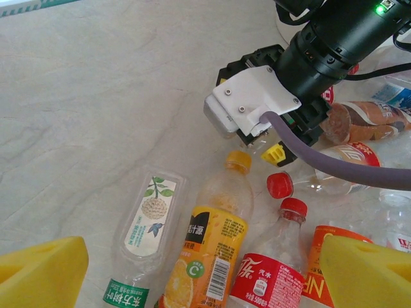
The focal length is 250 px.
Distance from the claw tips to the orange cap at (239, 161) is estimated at 20.9 centimetres.
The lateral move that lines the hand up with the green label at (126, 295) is 6.7 centimetres to the left.
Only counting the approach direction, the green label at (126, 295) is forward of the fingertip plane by 7.7 centimetres.
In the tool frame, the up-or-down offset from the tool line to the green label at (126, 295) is 13.6 centimetres down.
